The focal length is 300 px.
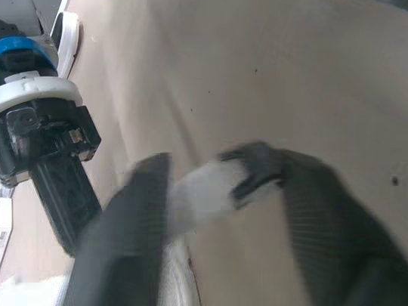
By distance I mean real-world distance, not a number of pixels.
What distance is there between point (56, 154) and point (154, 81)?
0.273ft

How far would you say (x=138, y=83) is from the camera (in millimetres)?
229

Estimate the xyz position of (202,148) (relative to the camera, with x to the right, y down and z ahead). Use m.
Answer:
(-0.001, -0.002, 0.149)

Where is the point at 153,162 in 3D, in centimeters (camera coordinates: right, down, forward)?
(-1.5, 0.3, 8.8)

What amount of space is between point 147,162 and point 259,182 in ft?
0.109

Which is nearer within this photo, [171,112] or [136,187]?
[136,187]

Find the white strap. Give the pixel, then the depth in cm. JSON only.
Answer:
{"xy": [200, 191], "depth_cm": 8.6}

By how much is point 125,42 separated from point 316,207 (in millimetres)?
256

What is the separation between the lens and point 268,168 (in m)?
0.082

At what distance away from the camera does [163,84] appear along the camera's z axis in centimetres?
19.7

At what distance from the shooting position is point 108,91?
0.925 feet

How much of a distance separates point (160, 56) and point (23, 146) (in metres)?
0.108

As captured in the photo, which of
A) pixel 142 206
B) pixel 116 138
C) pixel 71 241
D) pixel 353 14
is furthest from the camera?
pixel 116 138

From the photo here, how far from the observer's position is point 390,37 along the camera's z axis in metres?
0.087

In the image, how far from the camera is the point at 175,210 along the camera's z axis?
0.281 feet

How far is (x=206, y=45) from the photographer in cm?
16.7

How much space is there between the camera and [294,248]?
7.7 cm
